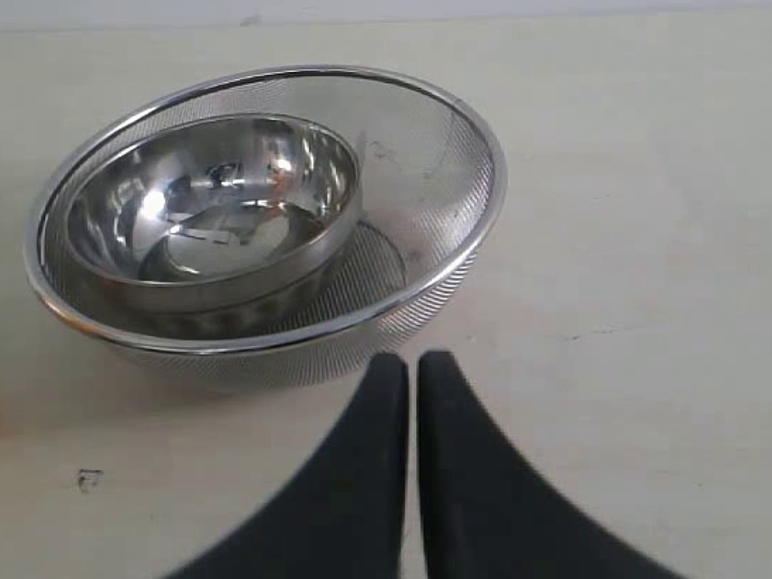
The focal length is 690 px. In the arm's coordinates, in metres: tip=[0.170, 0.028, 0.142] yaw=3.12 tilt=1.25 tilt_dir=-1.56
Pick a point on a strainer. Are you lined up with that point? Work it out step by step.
Strainer: pixel (435, 187)
Where the gripper would land if it went straight down: below the picture
Offset right in the picture ≈ 0.002 m
Offset up in the picture ≈ 0.206 m
Picture right, in the arm's axes = (cos(yaw), sin(yaw)) = (cos(3.12), sin(3.12)) = (-1.000, 0.022)
Picture up, in the arm's axes = (-sin(yaw), cos(yaw)) = (-0.022, -1.000)
Move = offset right × picture right + offset up × picture up = 0.002 × (-1.000, 0.022) + 0.206 × (-0.022, -1.000) = (-0.007, -0.206) m
Target = tip + move = (0.170, 0.028) + (-0.007, -0.206) = (0.163, -0.178) m
Length of the move = √((-0.007)² + (-0.206)²) = 0.206 m
Lined up (within 0.02 m)? 0.206 ≥ 0.02, so no
